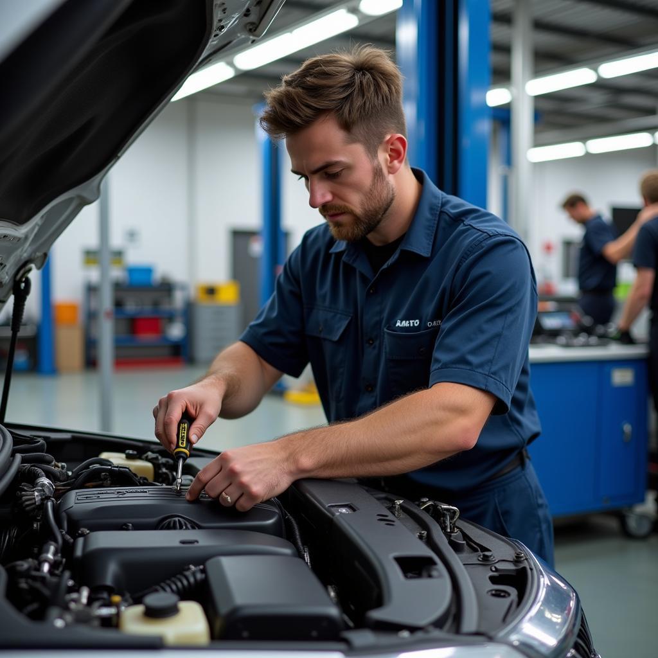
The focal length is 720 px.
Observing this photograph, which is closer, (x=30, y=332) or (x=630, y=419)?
(x=630, y=419)

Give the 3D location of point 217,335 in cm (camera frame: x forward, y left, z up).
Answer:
(997, 154, -8)

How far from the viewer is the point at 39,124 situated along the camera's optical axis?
111 cm

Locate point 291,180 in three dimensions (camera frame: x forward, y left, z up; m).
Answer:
(11.05, 0.58, 2.28)

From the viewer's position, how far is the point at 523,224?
4.16 metres

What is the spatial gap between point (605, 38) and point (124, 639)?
958cm

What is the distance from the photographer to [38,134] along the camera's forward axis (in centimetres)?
117

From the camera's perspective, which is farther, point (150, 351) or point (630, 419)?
point (150, 351)

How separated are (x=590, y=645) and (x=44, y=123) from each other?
1.14m

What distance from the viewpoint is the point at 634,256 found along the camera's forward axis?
3756 mm

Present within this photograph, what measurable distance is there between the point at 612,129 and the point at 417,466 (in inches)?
365

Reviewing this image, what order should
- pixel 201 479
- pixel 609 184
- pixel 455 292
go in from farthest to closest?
pixel 609 184 > pixel 455 292 > pixel 201 479

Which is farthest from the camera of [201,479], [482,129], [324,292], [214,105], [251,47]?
[214,105]

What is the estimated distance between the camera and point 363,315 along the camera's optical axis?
156 cm

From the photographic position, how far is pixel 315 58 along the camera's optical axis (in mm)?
1427

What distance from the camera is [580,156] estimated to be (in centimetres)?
1320

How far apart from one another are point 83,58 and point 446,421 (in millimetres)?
787

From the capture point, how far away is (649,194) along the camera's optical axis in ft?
12.8

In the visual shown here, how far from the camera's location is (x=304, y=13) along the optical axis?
773 centimetres

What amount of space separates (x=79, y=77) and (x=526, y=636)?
1.02m

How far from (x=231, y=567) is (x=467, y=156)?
2.19m

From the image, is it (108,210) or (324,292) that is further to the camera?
(108,210)

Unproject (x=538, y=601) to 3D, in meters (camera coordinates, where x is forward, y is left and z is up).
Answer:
(0.92, -0.27, -0.35)
